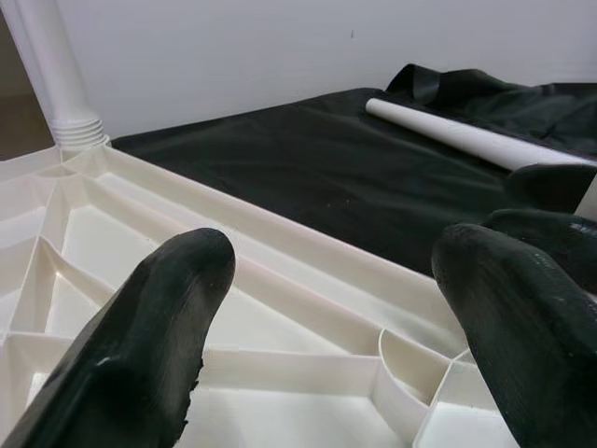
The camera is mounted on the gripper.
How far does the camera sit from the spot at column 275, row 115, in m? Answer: 0.601 m, roughly.
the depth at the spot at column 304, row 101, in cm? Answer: That's 64.6 cm.
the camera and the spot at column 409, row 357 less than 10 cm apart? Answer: No.
